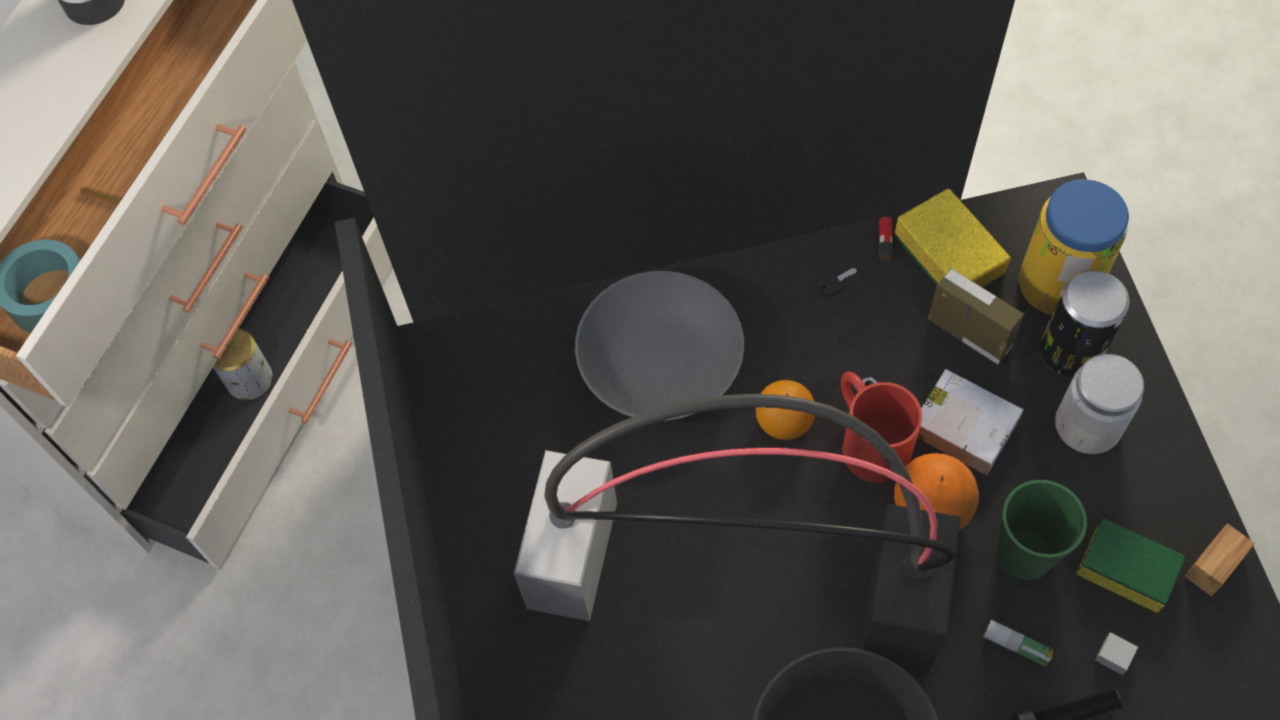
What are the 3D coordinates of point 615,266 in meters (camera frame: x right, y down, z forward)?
(-0.036, -0.136, 2.136)

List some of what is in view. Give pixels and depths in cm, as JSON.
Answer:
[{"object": "battery", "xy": [1018, 643], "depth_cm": 142.1}, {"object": "bowl", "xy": [658, 342], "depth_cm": 160.5}]

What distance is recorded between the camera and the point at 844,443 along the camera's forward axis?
1.52m

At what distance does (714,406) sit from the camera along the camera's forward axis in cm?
129.7

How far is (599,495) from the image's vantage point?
55.48 inches

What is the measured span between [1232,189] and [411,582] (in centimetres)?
171.7

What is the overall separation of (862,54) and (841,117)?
0.12m

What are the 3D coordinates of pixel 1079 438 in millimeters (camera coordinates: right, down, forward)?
(449, 80, 1500)

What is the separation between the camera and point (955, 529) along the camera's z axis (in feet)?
4.40

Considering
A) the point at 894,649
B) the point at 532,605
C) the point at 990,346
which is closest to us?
the point at 894,649

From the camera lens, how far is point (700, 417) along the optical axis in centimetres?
156.6

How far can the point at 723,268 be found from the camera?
164.8 centimetres

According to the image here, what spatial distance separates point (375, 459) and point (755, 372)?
0.45m

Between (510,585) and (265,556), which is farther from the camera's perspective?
(265,556)

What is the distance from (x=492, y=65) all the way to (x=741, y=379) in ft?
1.53

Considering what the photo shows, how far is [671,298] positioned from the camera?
1.61 meters

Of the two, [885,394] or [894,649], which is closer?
[894,649]

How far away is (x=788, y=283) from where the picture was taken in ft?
5.37
